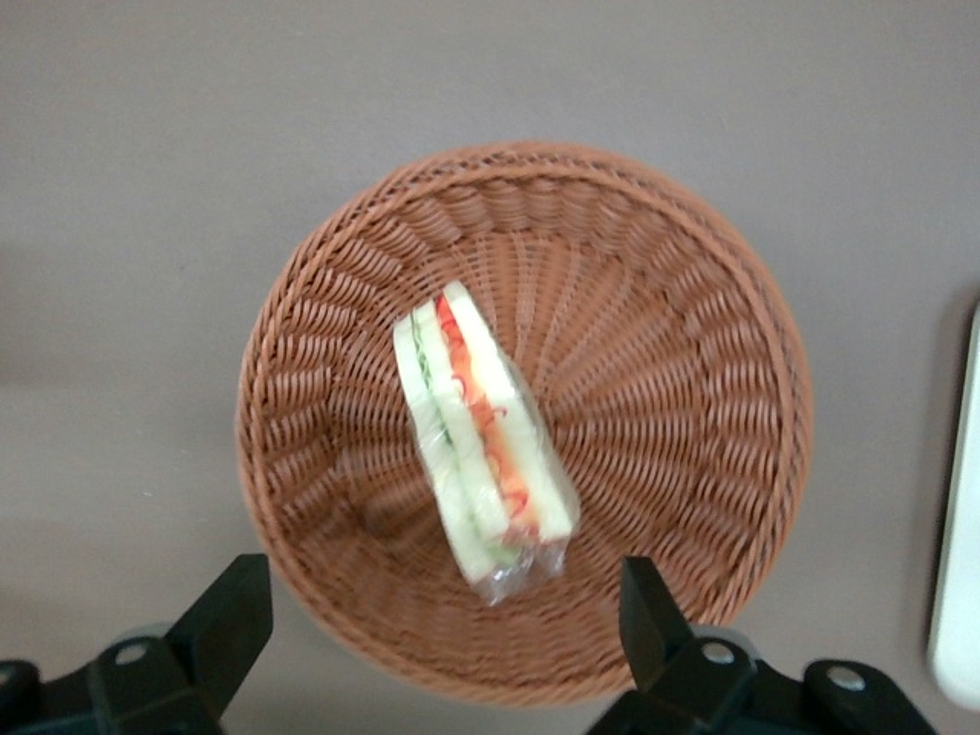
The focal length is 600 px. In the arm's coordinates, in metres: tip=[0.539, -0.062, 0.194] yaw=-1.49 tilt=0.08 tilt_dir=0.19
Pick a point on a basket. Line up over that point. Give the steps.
Basket: pixel (640, 320)
Spot straight below the gripper: (465, 486)
Offset right in the image ≈ 0.095 m
Offset up in the image ≈ 0.067 m
Image right, in the arm's axes = (cos(yaw), sin(yaw)) = (cos(-1.49), sin(-1.49)) = (0.081, -0.997)
Image up, in the arm's axes = (-sin(yaw), cos(yaw)) = (0.997, 0.081)
Move = offset right × image right + offset up × image up = 0.095 × (0.081, -0.997) + 0.067 × (0.997, 0.081) = (0.074, -0.089) m
New position = tip + move = (0.539, -0.062) + (0.074, -0.089) = (0.613, -0.151) m
Length of the move = √(0.074² + (-0.089)²) = 0.116 m
Already lined up (within 0.02 m)? 0.116 ≥ 0.02, so no
